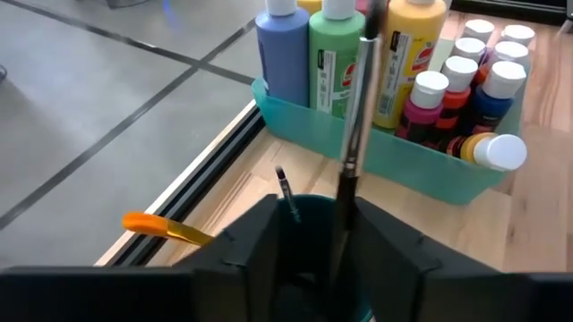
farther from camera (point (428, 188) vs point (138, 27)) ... point (138, 27)
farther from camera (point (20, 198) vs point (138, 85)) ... point (138, 85)
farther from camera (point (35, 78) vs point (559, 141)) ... point (35, 78)
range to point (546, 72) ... 0.39 metres
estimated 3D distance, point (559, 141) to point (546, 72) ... 0.13 metres
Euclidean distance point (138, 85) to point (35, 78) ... 0.81 metres
